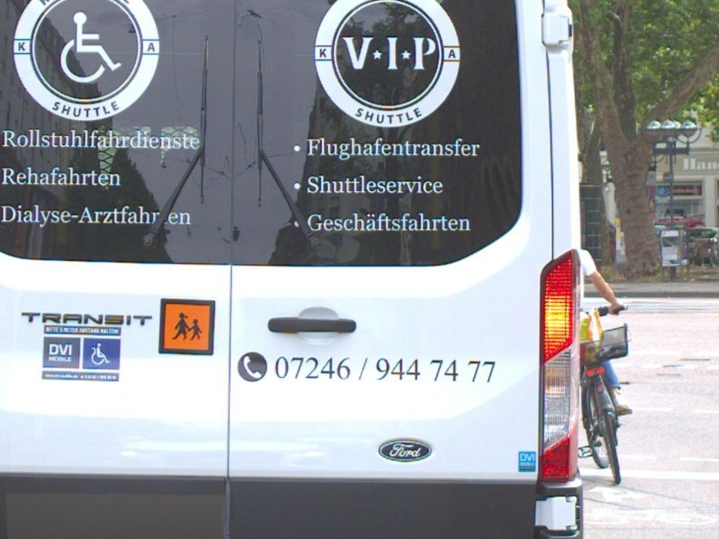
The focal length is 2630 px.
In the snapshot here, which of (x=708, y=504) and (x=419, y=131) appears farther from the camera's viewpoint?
(x=708, y=504)

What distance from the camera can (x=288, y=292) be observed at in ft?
23.3

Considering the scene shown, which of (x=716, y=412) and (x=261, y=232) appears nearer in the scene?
(x=261, y=232)

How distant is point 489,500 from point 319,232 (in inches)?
33.5

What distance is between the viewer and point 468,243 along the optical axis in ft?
23.4

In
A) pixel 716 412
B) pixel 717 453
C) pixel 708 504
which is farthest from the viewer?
pixel 716 412

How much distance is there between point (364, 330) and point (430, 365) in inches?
7.9

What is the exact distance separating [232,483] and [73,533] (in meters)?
0.48

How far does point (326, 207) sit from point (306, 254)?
0.49 ft

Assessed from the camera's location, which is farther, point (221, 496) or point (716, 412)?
point (716, 412)

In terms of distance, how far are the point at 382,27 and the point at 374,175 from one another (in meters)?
0.40

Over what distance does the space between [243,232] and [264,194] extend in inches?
5.2

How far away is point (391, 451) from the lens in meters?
7.05

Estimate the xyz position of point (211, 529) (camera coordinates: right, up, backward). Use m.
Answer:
(-0.40, -0.70, -7.09)

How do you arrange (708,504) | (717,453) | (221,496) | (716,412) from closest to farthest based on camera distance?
(221,496) < (708,504) < (717,453) < (716,412)

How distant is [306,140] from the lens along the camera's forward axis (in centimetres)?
708

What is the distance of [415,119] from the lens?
7.10 metres

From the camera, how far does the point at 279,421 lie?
705 centimetres

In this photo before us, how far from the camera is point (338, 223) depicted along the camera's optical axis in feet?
23.5

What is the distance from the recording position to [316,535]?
706 cm

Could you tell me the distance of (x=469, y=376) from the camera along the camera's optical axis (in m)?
7.11

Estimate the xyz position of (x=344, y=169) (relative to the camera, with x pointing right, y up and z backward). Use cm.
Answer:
(-4, 27, -712)

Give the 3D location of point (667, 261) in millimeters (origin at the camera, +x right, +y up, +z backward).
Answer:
(7635, 201, -65611)
